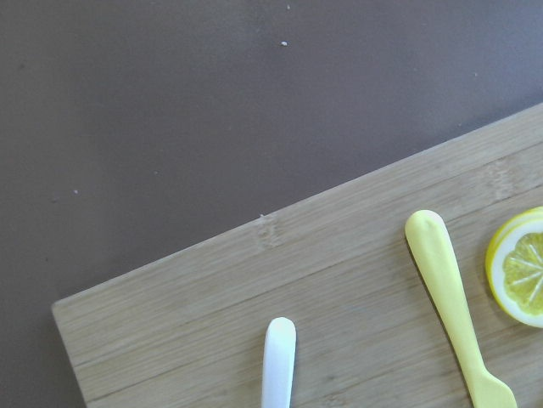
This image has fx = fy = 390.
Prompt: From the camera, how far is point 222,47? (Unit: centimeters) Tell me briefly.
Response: Approximately 25.4 cm.

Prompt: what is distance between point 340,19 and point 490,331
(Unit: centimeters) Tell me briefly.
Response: About 20.5 cm apart.

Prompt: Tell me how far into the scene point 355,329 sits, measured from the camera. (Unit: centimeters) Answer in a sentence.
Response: It's roughly 22.5 cm from the lens.

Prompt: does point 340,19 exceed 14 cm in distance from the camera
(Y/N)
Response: Y

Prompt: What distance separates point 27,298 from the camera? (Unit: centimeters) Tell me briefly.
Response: 26.0 cm or so.

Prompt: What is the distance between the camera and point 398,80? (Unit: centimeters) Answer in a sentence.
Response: Its depth is about 24.3 cm.

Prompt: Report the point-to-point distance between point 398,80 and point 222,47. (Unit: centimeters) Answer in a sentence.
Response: They're about 11.3 cm apart.

